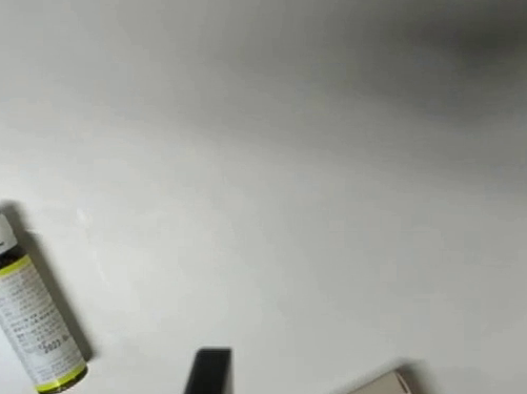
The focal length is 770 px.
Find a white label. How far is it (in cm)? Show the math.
Position in the image: (13, 288)
Endpoints: (2, 269), (66, 382)
Apparent size = √((66 − 2)² + (382 − 269)²) = 130 px
Physical size ≈ 5.5 cm
Distance = focal length × physical size ÷ apparent size = 770 × 5.5 ÷ 130 = 32.6 cm
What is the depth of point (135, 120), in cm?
32.2
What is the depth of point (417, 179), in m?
0.343
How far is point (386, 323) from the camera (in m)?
0.362
